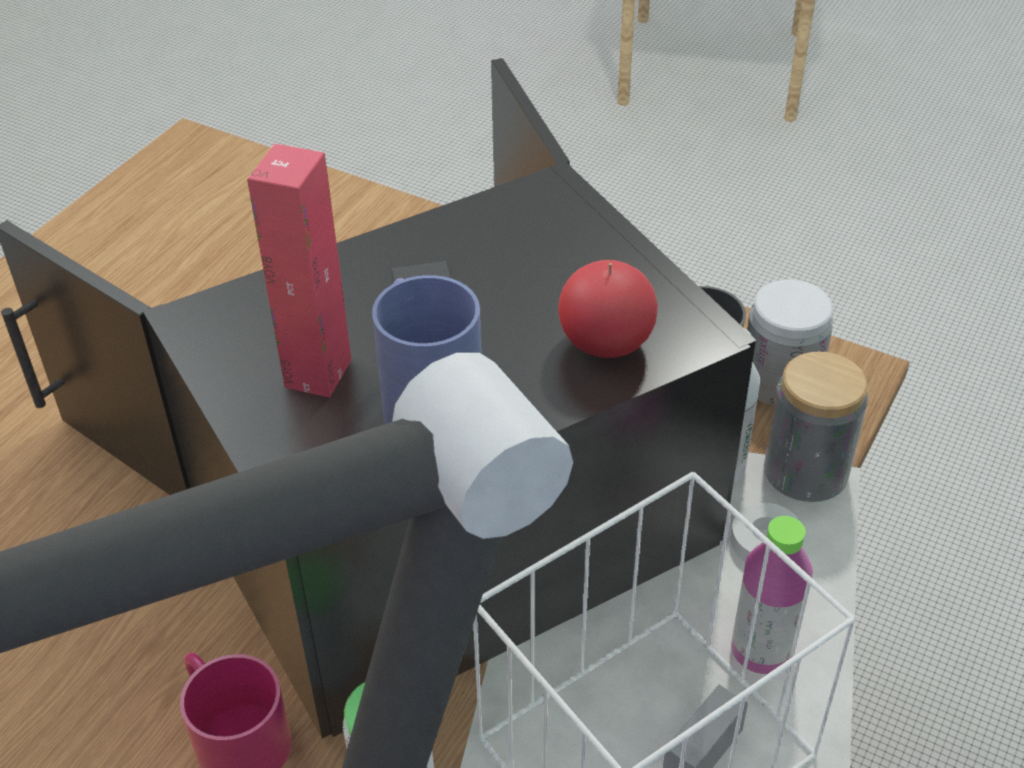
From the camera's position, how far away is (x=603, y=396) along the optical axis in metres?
1.087

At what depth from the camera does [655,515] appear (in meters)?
1.215

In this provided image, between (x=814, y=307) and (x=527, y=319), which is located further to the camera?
(x=814, y=307)

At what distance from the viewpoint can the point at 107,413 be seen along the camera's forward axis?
134.2cm

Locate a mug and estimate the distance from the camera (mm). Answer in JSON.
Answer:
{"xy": [235, 709], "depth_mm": 1182}

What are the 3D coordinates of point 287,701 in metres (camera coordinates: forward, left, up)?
(1.192, 0.198, -0.280)

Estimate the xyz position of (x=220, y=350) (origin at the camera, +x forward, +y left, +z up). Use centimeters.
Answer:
(113.1, 24.4, 2.8)

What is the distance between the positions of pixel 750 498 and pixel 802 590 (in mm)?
232

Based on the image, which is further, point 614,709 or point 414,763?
point 614,709

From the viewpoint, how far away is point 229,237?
1.665 m

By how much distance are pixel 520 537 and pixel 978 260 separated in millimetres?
1851

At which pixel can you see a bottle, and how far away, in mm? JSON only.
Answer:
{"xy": [772, 598], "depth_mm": 1129}

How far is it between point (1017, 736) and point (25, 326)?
1.449 metres

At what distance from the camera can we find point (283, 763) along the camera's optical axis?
3.760ft

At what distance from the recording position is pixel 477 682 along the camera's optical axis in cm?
109.7

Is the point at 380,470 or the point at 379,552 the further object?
the point at 379,552

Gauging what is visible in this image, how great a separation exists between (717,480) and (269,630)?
0.426 m

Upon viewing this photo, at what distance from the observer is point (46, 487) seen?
54.11 inches

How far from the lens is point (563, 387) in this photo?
3.593 ft
